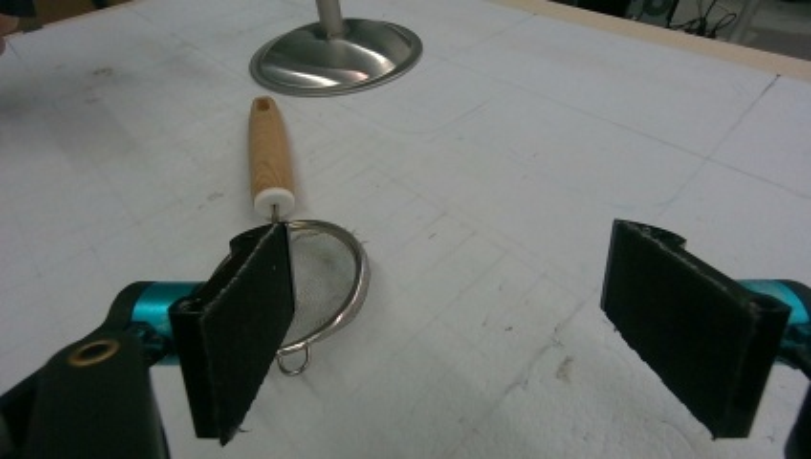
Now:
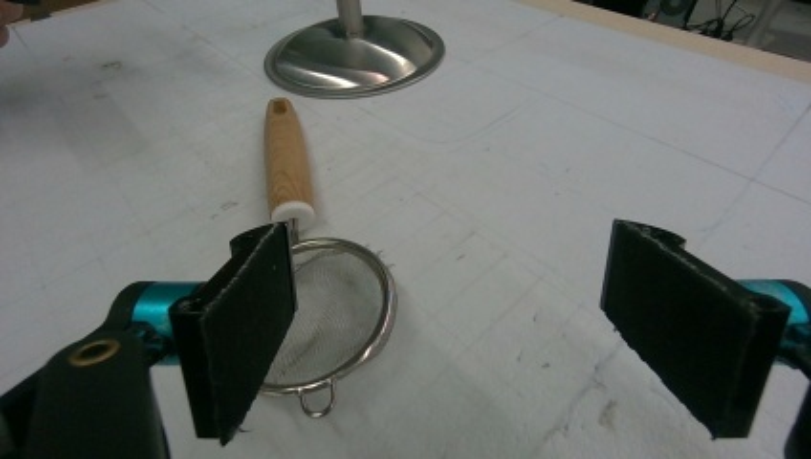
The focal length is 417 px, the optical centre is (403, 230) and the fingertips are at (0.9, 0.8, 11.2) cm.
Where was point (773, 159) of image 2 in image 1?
[728, 139]
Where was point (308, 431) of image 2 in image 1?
[287, 392]
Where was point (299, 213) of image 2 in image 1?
[280, 199]
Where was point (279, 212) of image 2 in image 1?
[261, 198]
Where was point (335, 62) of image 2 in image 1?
[317, 62]
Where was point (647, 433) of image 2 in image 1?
[600, 383]
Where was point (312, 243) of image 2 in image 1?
[292, 225]
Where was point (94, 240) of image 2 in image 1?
[87, 231]
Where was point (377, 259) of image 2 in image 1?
[353, 237]
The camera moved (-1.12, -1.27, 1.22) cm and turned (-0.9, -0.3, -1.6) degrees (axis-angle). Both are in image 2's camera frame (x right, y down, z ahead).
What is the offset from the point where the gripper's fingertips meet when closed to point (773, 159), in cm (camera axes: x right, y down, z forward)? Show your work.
In image 1: (728, 139)
Lens distortion: small
Without the rotation = (728, 139) rotated by (0.9, 0.3, 1.6) degrees = (735, 141)
Shift in x = 735 − 773 = -38 px
Pixels from centre = 735 − 403 = 332 px
Depth = (focal length × move right − pixels from centre × move ahead) / shift = (417 × (-1.12) − 332 × 1.22) / (-38) = (-467.04 − 405.04) / (-38) = -872.08 / (-38) = 22.9 cm
Right of the camera ≈ 20.6 cm
Down from the camera ≈ -3.9 cm
From the fingertips = (right, down, depth) − fingertips = (20.6, -3.9, 22.9) − (0.9, 0.8, 11.2) = (19.7, -4.7, 11.7) cm
Would the fingertips close on that exact spot? no
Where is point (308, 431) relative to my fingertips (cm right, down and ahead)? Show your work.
In image 1: (287, 392)
Lens distortion: small
Without the rotation = (287, 392) rotated by (0.9, 0.3, 1.6) degrees = (286, 381)
Shift in y = 381 − 431 = -50 px
Pixels from centre = 381 − 230 = 151 px
Depth = (focal length × move down − pixels from centre × move ahead) / shift = (417 × (-1.27) − 151 × 1.22) / (-50) = (-529.59 − 184.22) / (-50) = -713.81 / (-50) = 14.3 cm
Right of the camera = (x − centre x) × depth / focal length = (308 − 403) × 14.3 / 417 = -3.3 cm
Down from the camera = (y − centre y) × depth / focal length = (431 − 230) × 14.3 / 417 = 6.9 cm
From the fingertips = (right, down, depth) − fingertips = (-3.3, 6.9, 14.3) − (0.9, 0.8, 11.2) = (-4.2, 6.1, 3.1) cm
Would the fingertips close on that exact spot? no
